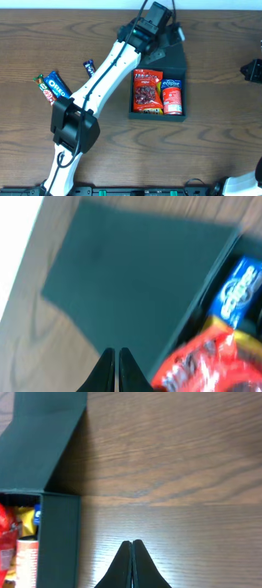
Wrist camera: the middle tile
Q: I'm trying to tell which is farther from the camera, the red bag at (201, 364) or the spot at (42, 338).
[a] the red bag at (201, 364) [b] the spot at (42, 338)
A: [b]
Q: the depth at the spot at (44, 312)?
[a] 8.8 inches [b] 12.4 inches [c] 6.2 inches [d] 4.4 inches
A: [b]
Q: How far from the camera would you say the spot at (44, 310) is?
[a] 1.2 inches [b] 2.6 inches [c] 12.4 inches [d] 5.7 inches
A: [c]
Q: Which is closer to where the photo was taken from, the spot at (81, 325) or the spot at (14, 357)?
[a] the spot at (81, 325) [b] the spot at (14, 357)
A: [a]
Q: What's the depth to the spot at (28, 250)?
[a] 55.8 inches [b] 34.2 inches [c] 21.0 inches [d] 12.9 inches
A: [d]
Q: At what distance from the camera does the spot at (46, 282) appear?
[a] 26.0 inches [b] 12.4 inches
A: [b]
